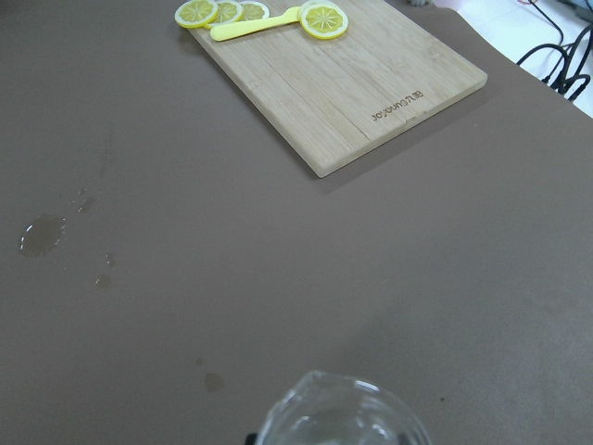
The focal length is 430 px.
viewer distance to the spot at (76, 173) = 0.448m
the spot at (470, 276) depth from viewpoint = 0.379m
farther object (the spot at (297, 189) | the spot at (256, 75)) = the spot at (256, 75)
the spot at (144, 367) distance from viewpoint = 0.343m
